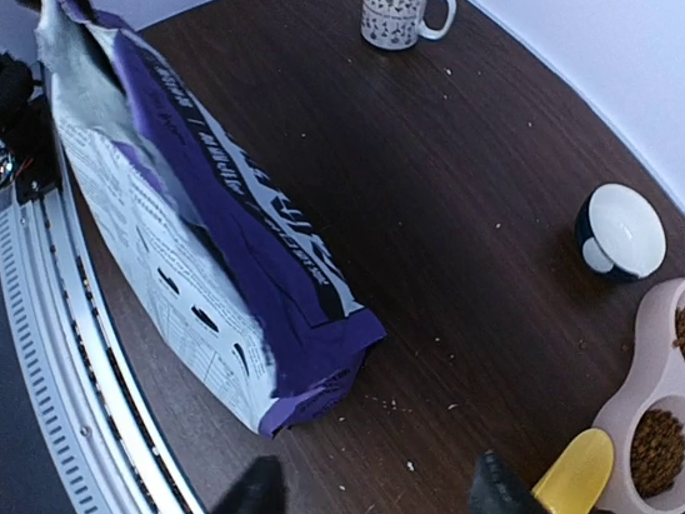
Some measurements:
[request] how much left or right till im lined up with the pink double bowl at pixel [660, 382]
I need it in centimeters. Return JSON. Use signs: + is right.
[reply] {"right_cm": 29.3}
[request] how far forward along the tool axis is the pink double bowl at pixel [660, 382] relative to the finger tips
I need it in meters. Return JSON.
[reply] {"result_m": 0.204}
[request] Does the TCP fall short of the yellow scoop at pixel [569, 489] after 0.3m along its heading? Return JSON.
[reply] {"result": false}
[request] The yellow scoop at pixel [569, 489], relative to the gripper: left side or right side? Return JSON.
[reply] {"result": "right"}
